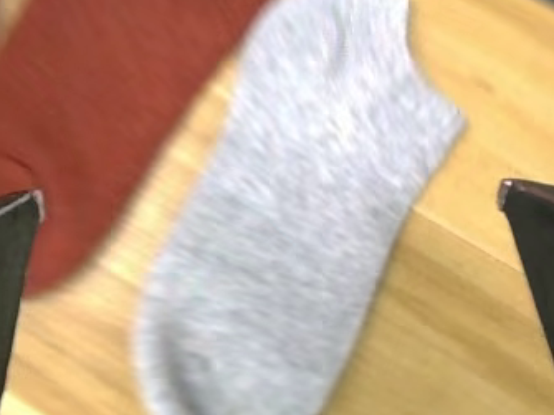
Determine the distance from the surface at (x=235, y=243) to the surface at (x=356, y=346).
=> ~2.5 inches
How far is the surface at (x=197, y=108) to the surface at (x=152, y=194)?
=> ~1.6 inches
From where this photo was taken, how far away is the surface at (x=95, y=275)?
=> ~9.9 inches
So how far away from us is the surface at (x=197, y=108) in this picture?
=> ~10.5 inches
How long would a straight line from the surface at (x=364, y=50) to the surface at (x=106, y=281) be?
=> ~5.6 inches
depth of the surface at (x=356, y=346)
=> ~10.4 inches
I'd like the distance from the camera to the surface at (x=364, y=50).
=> ~10.7 inches
